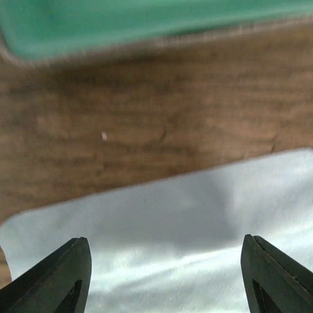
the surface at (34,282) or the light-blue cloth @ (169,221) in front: The surface at (34,282).
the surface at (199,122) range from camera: 9.8 cm.
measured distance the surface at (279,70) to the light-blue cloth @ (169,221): 7.4 cm.
